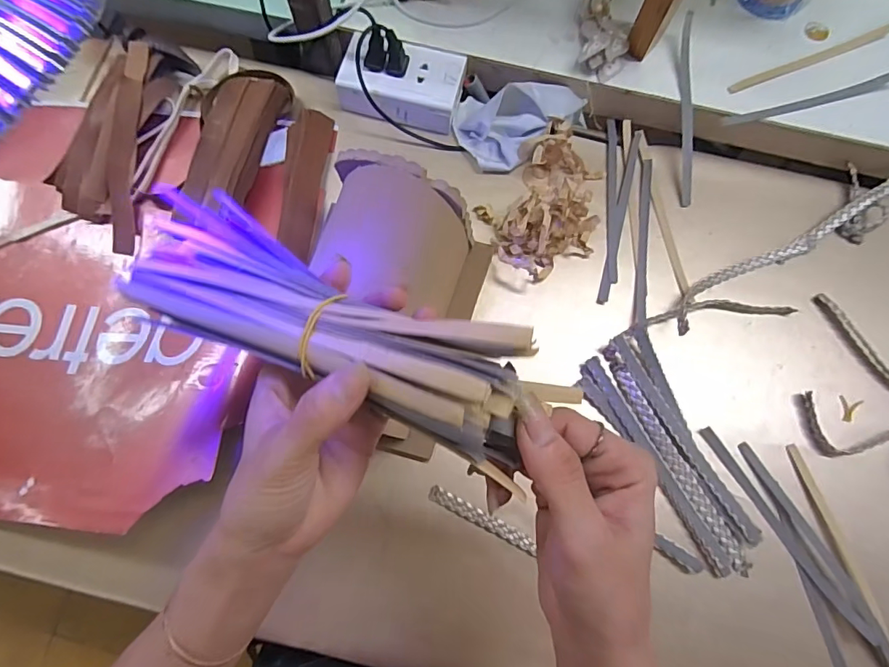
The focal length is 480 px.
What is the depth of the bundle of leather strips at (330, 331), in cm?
21.9
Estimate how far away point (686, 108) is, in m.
0.474
